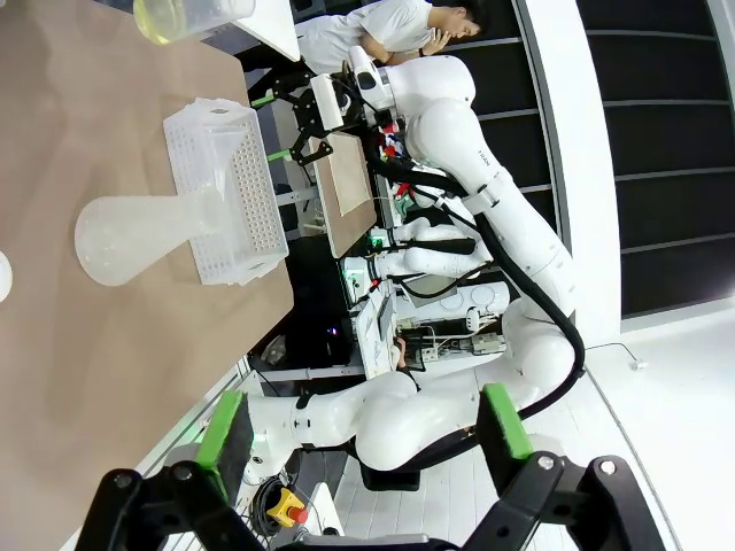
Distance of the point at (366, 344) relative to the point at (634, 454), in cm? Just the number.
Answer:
244
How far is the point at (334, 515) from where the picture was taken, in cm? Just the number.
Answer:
118
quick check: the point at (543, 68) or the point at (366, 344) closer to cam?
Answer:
point at (366, 344)
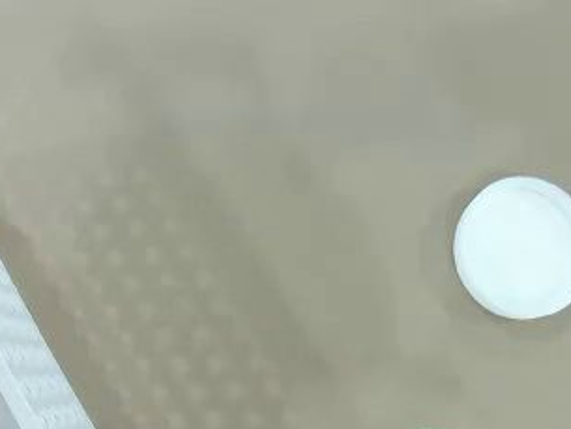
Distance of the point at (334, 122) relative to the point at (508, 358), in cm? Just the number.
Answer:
11
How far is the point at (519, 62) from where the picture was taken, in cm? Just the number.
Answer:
27
